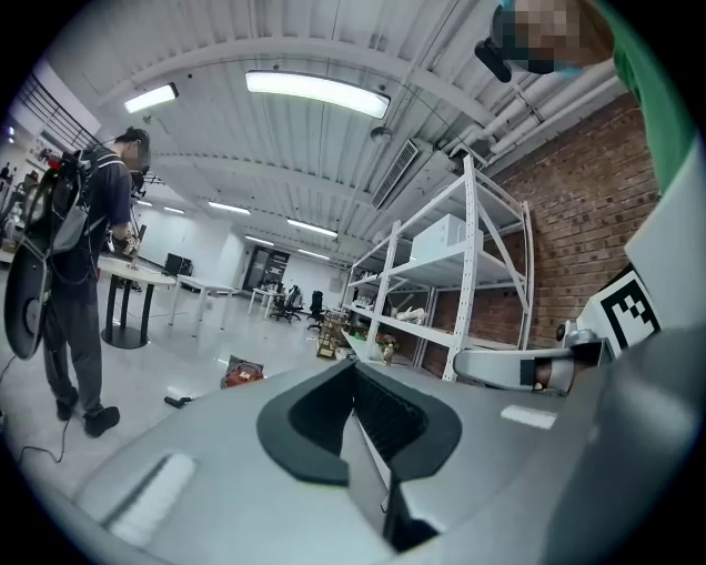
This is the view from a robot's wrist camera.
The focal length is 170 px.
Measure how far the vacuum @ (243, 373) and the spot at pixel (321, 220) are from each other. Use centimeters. The Euclidean distance from the vacuum @ (243, 373) to the spot at pixel (321, 220) measures 383.5cm.
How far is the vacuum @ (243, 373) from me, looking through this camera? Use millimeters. Measured from the camera, the vacuum @ (243, 373) is 898mm away.
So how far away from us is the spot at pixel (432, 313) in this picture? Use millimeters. The camera is separated from the spot at pixel (432, 313) by 1627mm.
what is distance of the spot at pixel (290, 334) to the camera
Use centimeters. From the viewpoint of this photo, the spot at pixel (290, 334) is 363.6cm away.
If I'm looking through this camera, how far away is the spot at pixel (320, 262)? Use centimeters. The spot at pixel (320, 262) lies at roughly 562.4cm from the camera.
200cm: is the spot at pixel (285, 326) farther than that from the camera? Yep
